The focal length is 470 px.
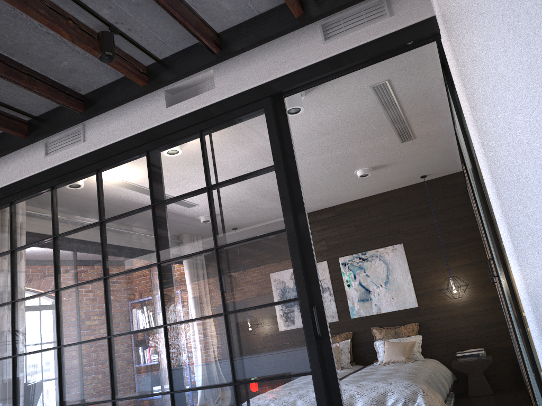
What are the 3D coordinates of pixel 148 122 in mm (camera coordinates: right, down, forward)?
(-804, -546, 3079)

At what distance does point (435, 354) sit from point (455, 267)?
1.14m

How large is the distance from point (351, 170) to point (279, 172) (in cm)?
300

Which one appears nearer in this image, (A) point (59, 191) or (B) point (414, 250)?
(A) point (59, 191)

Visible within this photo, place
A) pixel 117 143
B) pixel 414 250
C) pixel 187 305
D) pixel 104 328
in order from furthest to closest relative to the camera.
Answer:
pixel 414 250 > pixel 117 143 > pixel 104 328 > pixel 187 305

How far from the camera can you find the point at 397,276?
250 inches

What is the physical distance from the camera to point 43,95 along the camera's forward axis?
9.13ft

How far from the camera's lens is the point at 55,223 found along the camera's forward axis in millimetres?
3313

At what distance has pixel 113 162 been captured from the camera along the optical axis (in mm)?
3170

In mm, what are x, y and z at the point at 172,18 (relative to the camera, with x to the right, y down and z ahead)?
(-528, -1005, 2509)

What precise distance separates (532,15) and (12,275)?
12.0 feet

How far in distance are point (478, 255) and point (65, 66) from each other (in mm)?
5244

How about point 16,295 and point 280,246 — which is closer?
point 280,246

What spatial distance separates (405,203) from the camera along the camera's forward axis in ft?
21.3

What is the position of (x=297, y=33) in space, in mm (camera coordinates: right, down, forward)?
(152, -1006, 2726)

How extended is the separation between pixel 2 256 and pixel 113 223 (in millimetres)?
1067

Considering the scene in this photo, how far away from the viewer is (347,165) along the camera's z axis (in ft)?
17.4

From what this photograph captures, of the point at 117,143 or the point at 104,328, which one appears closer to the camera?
the point at 104,328

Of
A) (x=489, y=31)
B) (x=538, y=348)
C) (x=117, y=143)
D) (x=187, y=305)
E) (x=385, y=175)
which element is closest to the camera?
(x=489, y=31)

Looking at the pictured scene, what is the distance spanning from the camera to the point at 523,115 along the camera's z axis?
78 cm

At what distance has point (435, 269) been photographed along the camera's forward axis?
6181mm

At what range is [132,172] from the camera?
3103mm

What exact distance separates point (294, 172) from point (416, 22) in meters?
1.01
